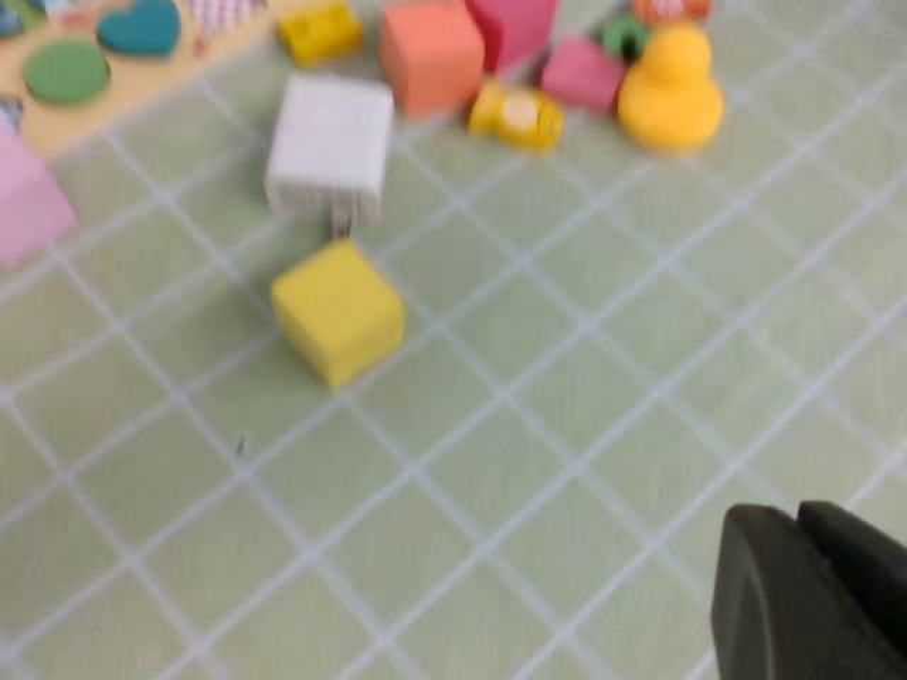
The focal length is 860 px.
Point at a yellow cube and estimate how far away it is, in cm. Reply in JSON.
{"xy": [337, 310], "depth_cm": 32.8}
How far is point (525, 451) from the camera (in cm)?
34.3
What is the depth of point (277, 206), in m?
0.373
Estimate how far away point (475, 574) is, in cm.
32.0
